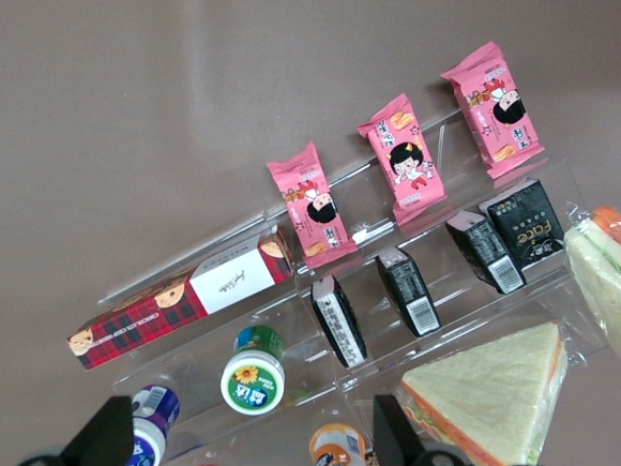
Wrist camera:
Looking down the gripper's axis, the fingertips are behind the sandwich seen at (484, 399) by 14.8 cm.
In my own camera frame, to point at the sandwich seen at (484, 399) I have to go down.
The TCP must translate sideways to align with the sandwich seen at (484, 399), by 16.1 cm to the right.
